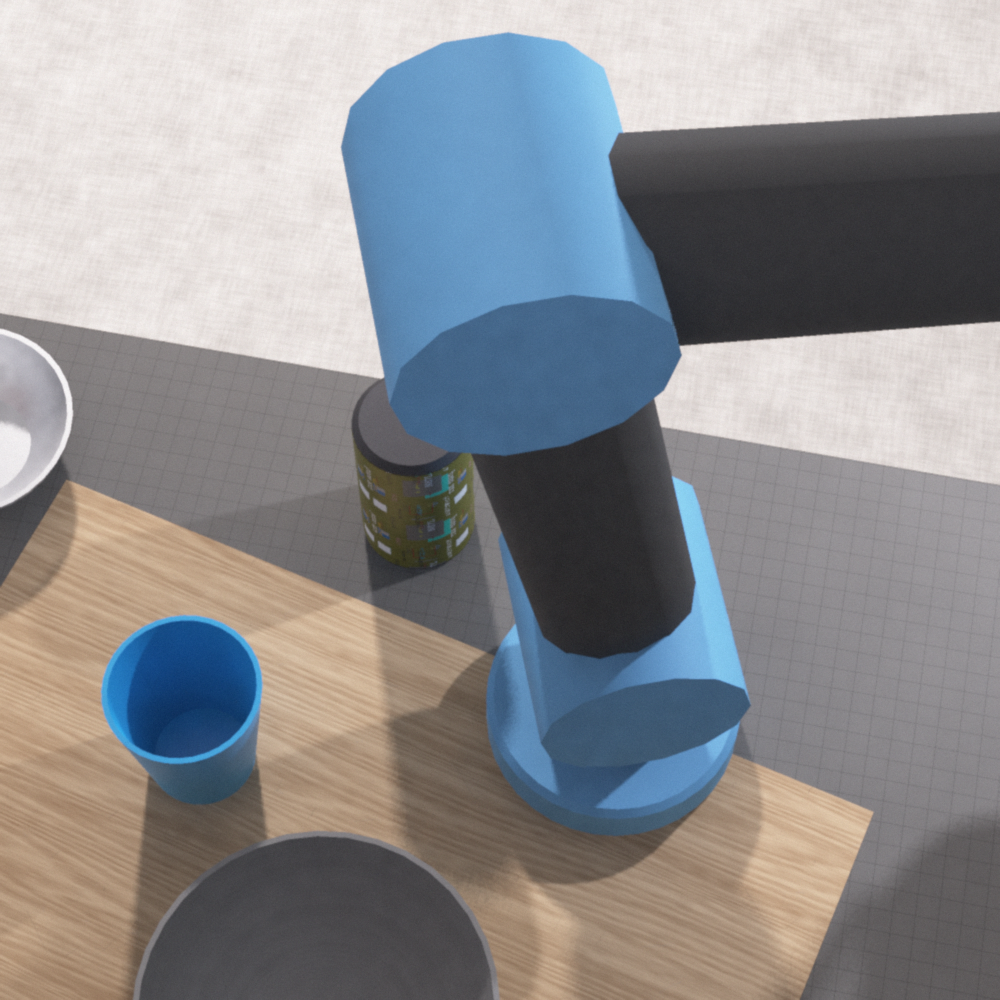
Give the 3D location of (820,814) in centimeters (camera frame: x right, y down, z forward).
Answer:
(17.7, 17.4, 125.8)

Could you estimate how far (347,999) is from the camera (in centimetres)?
120.6

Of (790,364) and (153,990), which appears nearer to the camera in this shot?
(153,990)

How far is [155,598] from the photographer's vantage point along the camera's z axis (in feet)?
4.334

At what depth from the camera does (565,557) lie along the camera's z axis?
1.000 metres

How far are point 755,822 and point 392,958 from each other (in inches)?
8.42

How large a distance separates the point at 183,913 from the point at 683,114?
163.7 cm

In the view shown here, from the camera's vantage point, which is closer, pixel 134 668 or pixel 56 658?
pixel 134 668

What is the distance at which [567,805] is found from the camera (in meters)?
1.226

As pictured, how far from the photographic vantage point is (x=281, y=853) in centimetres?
119.4

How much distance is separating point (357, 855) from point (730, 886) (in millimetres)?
206

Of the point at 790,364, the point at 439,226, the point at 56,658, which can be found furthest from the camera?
the point at 790,364

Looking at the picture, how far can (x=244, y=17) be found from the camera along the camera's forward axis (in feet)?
8.845

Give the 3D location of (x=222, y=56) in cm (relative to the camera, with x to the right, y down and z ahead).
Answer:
(-32.6, -52.1, 266.9)

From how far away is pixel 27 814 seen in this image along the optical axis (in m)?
1.259

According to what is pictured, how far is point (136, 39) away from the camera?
2.681 m

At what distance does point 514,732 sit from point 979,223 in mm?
490
